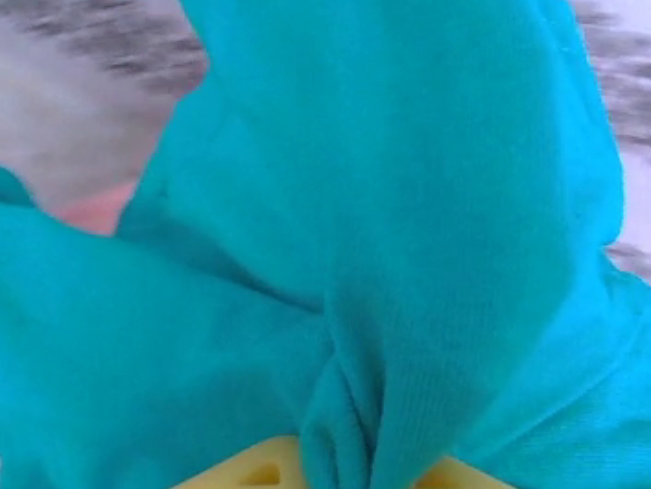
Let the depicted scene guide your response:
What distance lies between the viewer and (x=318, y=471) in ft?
0.267

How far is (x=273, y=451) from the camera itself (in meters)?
0.088

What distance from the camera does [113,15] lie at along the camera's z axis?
1.481 ft

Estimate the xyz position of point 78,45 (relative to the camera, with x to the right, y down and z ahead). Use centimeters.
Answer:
(-16.5, -13.3, 48.2)

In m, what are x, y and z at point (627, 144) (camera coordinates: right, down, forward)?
(0.169, -0.056, 0.400)

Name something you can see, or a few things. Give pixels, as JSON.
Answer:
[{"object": "teal t-shirt", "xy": [373, 139]}]

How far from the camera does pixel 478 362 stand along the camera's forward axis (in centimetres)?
8.3

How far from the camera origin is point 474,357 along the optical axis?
0.272 feet

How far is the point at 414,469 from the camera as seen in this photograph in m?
0.080

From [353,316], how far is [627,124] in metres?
0.346

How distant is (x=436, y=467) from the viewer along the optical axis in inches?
3.35

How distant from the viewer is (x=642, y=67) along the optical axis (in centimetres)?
36.0
